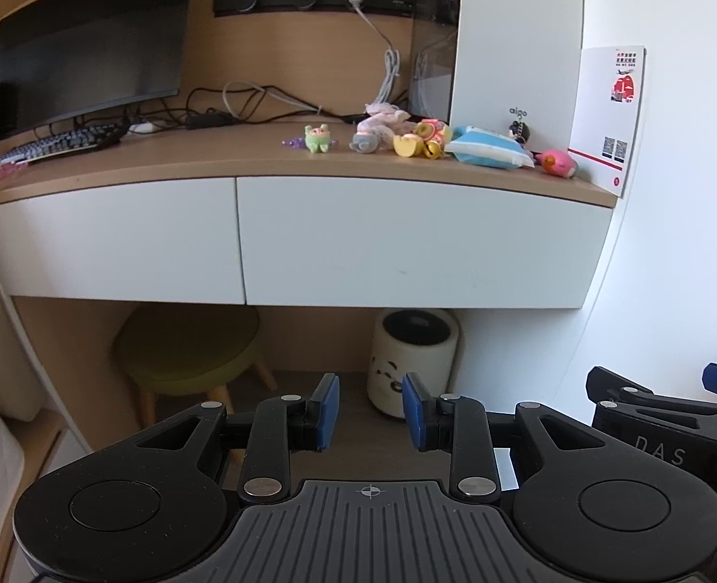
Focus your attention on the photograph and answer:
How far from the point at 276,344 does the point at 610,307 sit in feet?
3.10

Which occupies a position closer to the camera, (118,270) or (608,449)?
(608,449)

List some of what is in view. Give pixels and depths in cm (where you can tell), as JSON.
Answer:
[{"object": "white card", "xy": [606, 117], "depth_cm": 36.8}, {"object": "blue-and-white pack", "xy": [490, 148], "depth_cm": 36.1}, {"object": "monitor", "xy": [86, 45]}, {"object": "cream bin", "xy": [411, 361], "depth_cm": 91.5}, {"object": "green toy", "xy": [318, 137], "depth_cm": 37.6}, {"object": "green stool", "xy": [189, 346], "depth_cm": 79.9}]

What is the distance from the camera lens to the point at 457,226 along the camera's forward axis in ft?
1.26

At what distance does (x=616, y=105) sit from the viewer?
13.50 inches

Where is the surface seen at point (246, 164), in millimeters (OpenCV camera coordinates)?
(-114, -128, 341)

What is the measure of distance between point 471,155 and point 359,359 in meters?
0.89

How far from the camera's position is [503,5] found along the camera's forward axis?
361 millimetres

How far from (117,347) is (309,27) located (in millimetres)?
913

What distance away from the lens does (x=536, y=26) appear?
37.4 cm

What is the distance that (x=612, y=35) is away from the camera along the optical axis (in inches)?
12.24

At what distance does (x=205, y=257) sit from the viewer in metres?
0.39

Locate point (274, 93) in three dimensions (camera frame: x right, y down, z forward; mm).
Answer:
(-209, -485, 783)

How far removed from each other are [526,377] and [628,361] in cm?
26.6

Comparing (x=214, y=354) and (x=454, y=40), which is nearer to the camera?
(x=454, y=40)

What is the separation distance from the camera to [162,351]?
30.55 inches

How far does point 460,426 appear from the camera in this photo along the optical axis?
0.08 m

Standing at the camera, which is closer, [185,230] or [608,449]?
[608,449]
